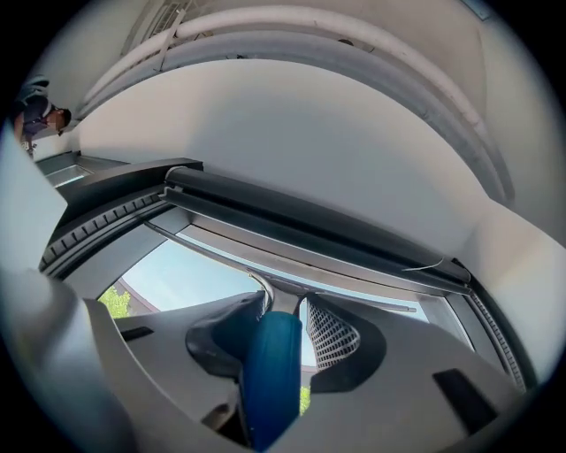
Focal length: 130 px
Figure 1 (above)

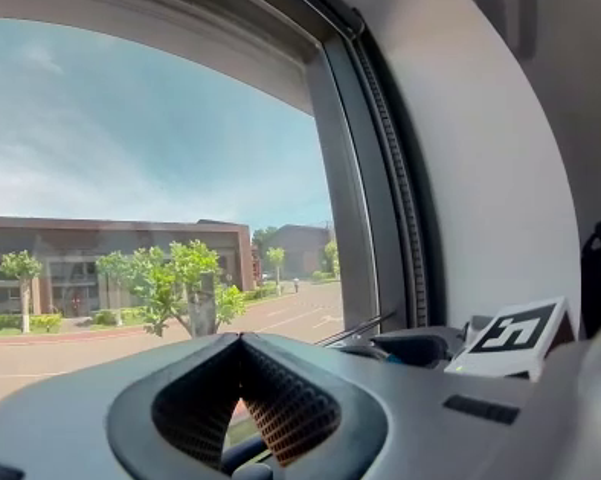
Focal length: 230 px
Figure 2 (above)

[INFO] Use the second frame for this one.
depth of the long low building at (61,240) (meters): 0.191
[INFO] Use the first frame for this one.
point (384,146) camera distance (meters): 0.181
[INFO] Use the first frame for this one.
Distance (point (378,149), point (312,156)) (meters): 0.117
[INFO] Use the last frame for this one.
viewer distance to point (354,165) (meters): 0.466
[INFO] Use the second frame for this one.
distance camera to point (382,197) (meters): 0.433
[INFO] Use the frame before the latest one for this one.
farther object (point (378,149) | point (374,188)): point (374,188)
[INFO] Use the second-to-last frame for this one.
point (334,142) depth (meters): 0.194
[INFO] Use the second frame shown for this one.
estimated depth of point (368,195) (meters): 0.449
